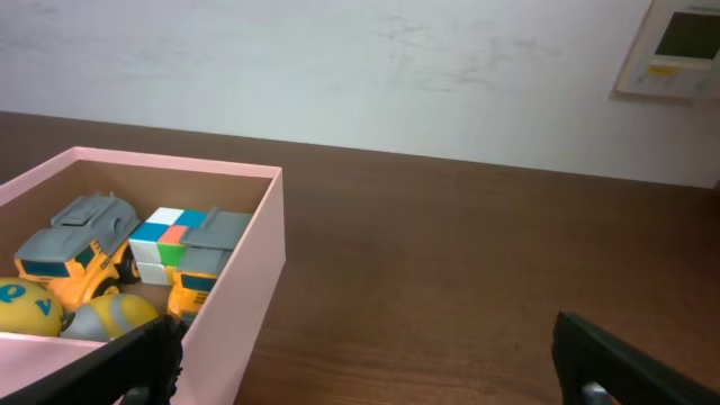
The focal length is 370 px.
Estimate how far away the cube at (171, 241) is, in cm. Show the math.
True size ≈ 3.3 cm
Opposite edges: (169, 264), (173, 225)
Apparent size = sqrt((173 - 169)^2 + (264 - 225)^2) = 39 px
Depth = focal length * true size / apparent size = 370 * 3.3 / 39 = 31.3 cm
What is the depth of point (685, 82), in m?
0.519
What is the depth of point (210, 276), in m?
0.256
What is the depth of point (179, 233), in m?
0.313
